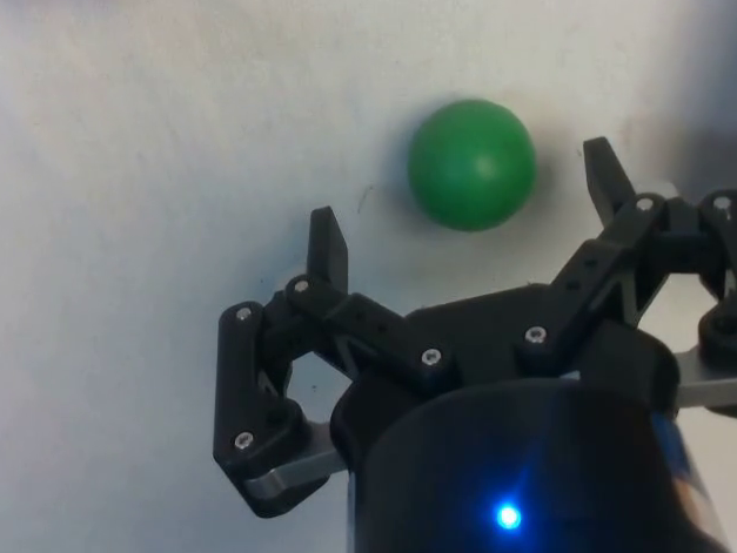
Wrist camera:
Which sits further from the lens, the small green ball at pixel (471, 163) or the point at (515, 255)?
=> the point at (515, 255)
Which sits further from the lens, the point at (281, 44) or the point at (200, 221)?
=> the point at (200, 221)
Which sits further from the lens, the point at (134, 242) or the point at (88, 44)?
=> the point at (134, 242)
What's the range from the camera to the white cloth at pixel (135, 135)? Measure in millimeters. A rough figure will do.
=> 259 millimetres
what depth is the point at (156, 223) at
Measure in millimeters. A rough figure will do.
=> 280 millimetres
